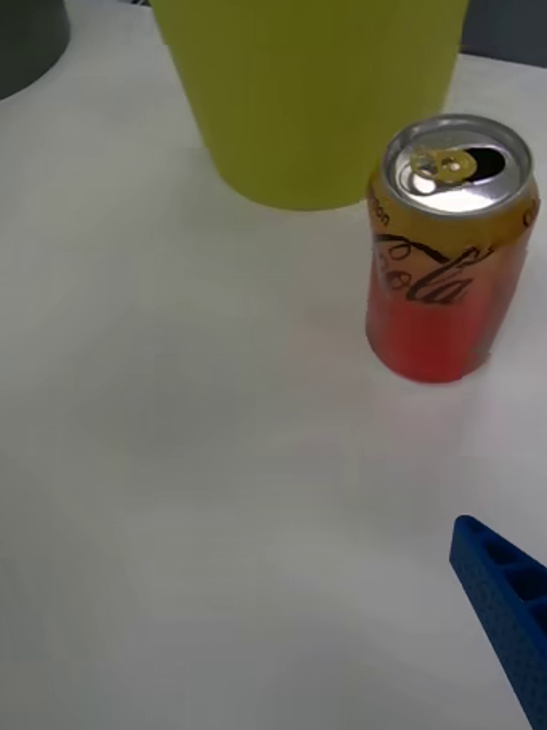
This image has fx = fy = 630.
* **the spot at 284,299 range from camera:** 35.9 cm.
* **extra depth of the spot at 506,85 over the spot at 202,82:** 8.3 cm.
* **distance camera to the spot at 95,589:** 28.4 cm.
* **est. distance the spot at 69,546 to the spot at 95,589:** 2.6 cm.
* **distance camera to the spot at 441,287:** 24.6 cm.
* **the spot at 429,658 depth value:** 25.5 cm.
